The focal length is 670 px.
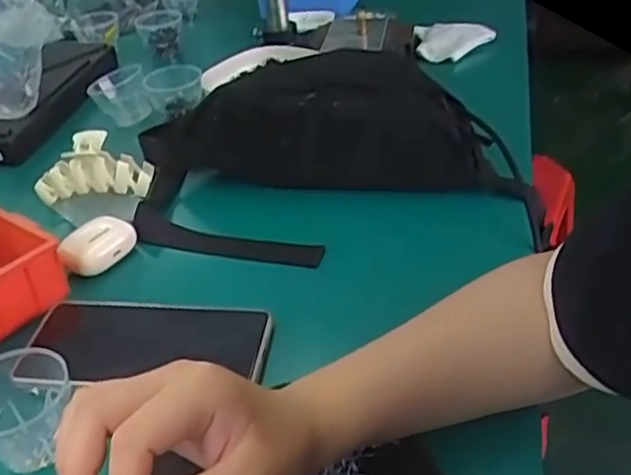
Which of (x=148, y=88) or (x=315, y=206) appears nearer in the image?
(x=315, y=206)

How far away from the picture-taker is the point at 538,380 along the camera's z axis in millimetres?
394

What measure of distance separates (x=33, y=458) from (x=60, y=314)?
123 mm

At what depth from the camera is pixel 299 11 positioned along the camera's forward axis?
1006 millimetres

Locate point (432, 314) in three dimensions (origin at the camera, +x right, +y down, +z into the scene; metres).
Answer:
(0.070, 0.046, 0.400)

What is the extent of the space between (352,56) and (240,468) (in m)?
0.539

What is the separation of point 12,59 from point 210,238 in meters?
0.317

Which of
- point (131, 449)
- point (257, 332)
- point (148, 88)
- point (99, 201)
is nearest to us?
point (131, 449)

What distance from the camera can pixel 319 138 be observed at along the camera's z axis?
595 mm

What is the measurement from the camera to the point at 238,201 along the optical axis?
0.622 metres

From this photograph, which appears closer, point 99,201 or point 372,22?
point 99,201

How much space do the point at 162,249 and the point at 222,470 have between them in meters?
0.318

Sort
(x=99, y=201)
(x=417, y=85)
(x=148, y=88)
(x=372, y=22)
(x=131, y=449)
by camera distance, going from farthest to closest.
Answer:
(x=372, y=22) → (x=148, y=88) → (x=99, y=201) → (x=417, y=85) → (x=131, y=449)

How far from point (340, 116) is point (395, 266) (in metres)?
0.138

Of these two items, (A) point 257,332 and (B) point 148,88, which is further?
(B) point 148,88

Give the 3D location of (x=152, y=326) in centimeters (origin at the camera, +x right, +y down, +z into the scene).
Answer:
(-12.0, 6.5, 49.5)

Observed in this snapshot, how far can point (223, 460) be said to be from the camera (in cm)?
27.6

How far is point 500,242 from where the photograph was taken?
57.8cm

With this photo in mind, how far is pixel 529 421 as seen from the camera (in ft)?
1.270

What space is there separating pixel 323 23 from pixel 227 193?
0.440 m

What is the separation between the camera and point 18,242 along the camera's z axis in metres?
0.518

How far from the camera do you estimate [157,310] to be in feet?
1.606

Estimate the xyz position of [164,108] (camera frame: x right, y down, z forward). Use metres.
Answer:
(-0.166, -0.141, 0.742)
